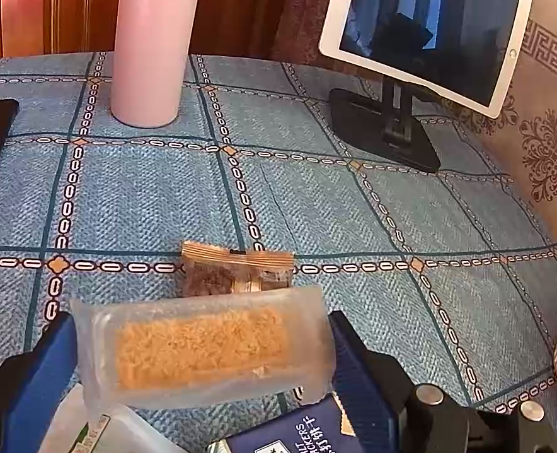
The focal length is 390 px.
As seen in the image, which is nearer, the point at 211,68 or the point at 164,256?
the point at 164,256

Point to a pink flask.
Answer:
(157, 30)

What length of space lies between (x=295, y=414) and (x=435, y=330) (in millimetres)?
133

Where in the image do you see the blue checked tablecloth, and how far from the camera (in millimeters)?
(138, 194), 256 millimeters

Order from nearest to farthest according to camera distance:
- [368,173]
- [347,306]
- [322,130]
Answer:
1. [347,306]
2. [368,173]
3. [322,130]

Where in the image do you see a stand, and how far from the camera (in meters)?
[387, 128], 0.406 meters

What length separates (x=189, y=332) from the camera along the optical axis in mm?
104

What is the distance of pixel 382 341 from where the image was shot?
0.23 meters

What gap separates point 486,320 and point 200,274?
0.22 meters

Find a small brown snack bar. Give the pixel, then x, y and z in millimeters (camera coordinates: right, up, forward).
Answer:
[233,273], at (-24, -25, 207)

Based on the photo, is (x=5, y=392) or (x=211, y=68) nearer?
(x=5, y=392)

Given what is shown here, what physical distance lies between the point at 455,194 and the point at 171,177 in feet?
0.99

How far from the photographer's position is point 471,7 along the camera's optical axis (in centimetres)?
32.8

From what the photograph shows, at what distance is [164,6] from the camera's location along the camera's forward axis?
24.9 centimetres

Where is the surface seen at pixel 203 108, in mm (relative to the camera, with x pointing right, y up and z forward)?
(-72, 117, 368)

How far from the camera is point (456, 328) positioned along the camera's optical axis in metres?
0.25

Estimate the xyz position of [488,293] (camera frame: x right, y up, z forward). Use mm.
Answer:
(181, -55, 292)

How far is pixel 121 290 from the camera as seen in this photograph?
7.78 inches

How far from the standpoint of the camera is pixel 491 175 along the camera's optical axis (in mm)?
465

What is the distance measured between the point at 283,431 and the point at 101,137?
26.2cm

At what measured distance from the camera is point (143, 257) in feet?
0.72
